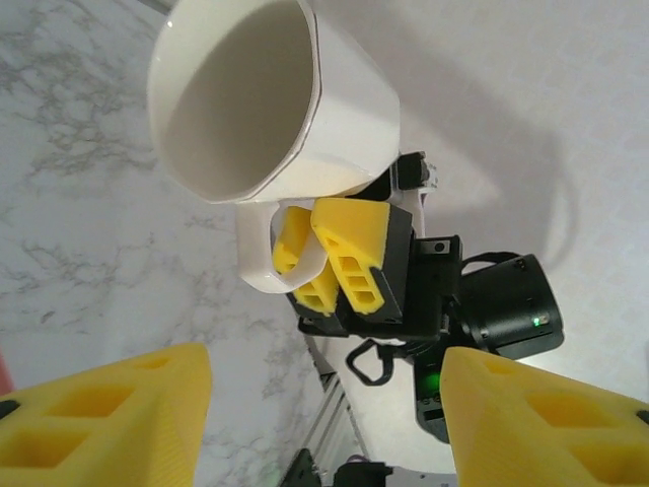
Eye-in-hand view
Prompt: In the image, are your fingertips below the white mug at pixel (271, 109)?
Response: Yes

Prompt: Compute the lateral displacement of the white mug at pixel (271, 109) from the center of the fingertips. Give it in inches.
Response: Left 1.1 in

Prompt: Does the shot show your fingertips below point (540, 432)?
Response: No

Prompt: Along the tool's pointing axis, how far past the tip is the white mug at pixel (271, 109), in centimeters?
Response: About 12.6 cm

